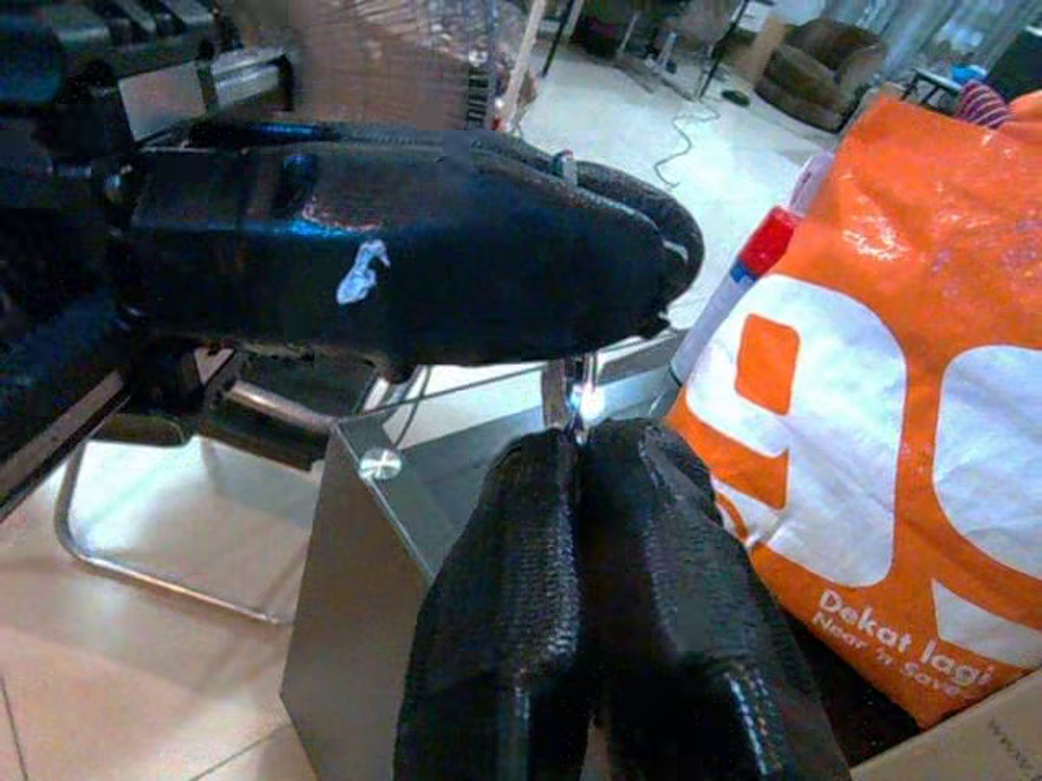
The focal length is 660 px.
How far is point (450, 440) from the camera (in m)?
0.522
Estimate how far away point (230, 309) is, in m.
0.076
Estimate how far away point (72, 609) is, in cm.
85.4
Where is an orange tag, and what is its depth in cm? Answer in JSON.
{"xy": [858, 407], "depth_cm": 40.8}
